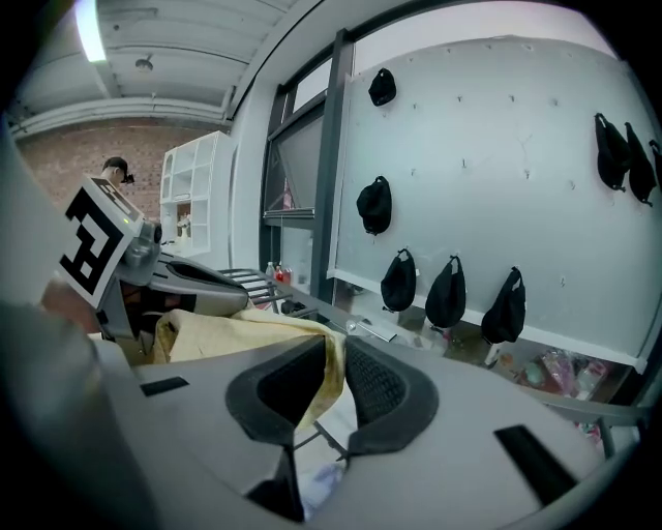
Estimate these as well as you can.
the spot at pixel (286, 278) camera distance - 139.6 cm.
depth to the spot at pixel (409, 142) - 52.5 cm.
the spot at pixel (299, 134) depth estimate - 110.4 cm.
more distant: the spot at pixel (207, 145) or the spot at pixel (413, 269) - The spot at pixel (207, 145).
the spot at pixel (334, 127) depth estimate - 71.2 cm.
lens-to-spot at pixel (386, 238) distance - 65.9 cm.
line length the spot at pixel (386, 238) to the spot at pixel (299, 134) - 116.2 cm.
